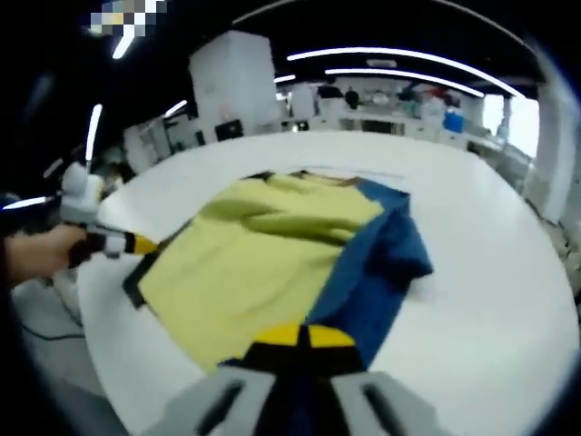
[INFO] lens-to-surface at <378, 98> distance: 170.7 inches.
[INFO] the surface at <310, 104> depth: 79.2 inches.
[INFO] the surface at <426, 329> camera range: 4.8 inches.
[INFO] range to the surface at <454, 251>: 7.1 inches.
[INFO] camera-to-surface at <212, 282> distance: 7.5 inches.
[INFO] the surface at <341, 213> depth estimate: 9.0 inches.
